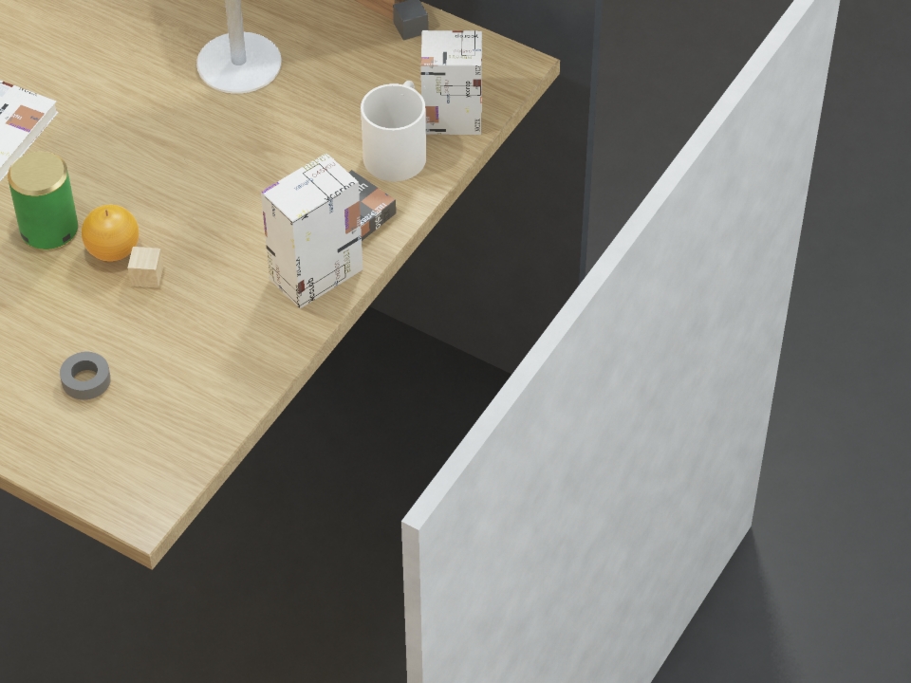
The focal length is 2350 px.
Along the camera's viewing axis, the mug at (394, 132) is two hundred ninety-seven centimetres out.
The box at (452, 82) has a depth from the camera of three hundred two centimetres.
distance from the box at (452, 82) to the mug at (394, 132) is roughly eleven centimetres
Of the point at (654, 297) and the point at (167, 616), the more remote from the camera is the point at (167, 616).
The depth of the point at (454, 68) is three hundred centimetres.
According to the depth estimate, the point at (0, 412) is two hundred eighty-one centimetres from the camera.
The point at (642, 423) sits two hundred eighty-six centimetres from the camera.
